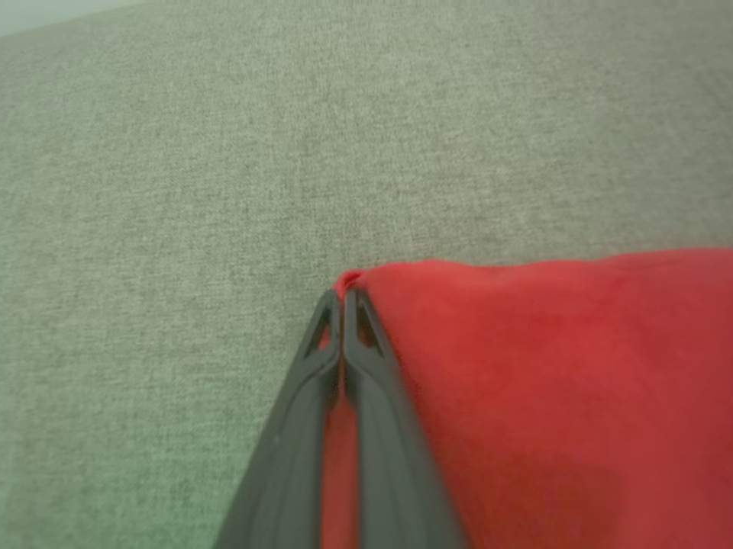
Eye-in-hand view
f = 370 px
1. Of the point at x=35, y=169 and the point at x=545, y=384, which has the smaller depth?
The point at x=545, y=384.
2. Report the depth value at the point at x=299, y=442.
6.3 centimeters.
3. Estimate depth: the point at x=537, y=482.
8.1 centimeters.
